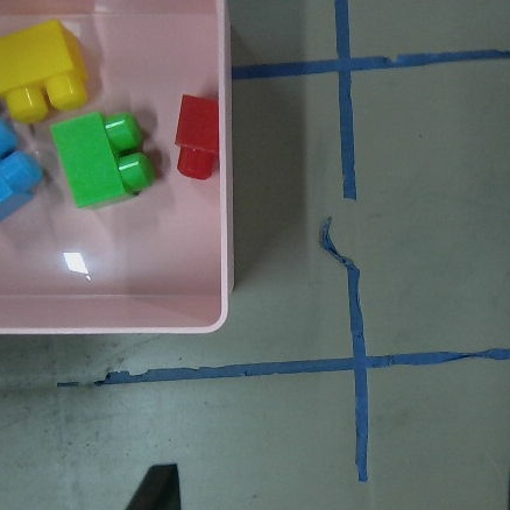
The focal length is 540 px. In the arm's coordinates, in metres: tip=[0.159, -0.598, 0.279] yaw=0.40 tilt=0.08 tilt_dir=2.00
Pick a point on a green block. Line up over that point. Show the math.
Green block: at (104, 168)
Spot straight below the gripper: (318, 339)
Offset right in the image ≈ -0.155 m
Offset up in the image ≈ 0.136 m
Image right, in the arm's axes = (cos(yaw), sin(yaw)) = (cos(0.40), sin(0.40)) = (0.921, 0.389)
Image up, in the arm's axes = (-sin(yaw), cos(yaw)) = (-0.389, 0.921)
Move = offset right · image right + offset up · image up = -0.155 · (0.921, 0.389) + 0.136 · (-0.389, 0.921) = (-0.196, 0.065) m
New position = tip + move = (0.159, -0.598) + (-0.196, 0.065) = (-0.037, -0.533) m
Length of the move = √((-0.196)² + 0.065²) = 0.206 m
Lined up already (within 0.02 m)? 0.206 ≥ 0.02, so no
